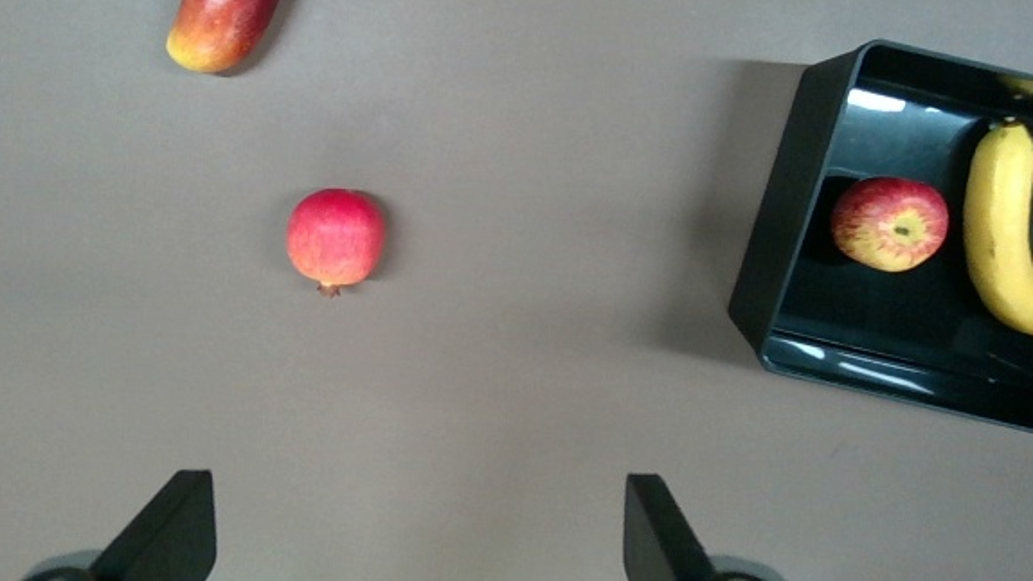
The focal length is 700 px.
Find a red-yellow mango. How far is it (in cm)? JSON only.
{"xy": [225, 0], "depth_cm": 51.5}
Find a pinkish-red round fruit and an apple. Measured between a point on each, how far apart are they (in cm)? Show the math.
Pinkish-red round fruit: pixel (333, 240), depth ≈ 53.6 cm
Apple: pixel (889, 223), depth ≈ 52.0 cm
Gap across the image ≈ 42.0 cm
Depth gap = 53.6 − 52.0 = 1.6 cm
Total distance = √(gap across the image² + depth gap²) = √(42.0² + 1.6²) = 42.0 cm
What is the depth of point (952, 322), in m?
0.599
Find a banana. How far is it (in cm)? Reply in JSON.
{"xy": [1001, 250], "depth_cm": 54.5}
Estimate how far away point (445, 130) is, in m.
0.583
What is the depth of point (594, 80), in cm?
57.1
